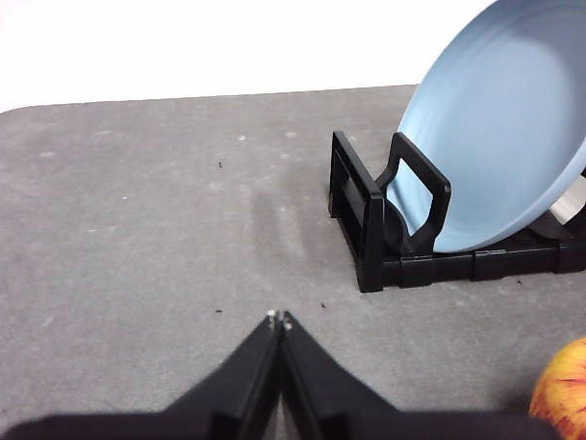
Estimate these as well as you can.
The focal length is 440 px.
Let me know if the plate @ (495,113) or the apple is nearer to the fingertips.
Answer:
The apple.
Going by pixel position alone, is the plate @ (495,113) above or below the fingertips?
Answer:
Above.
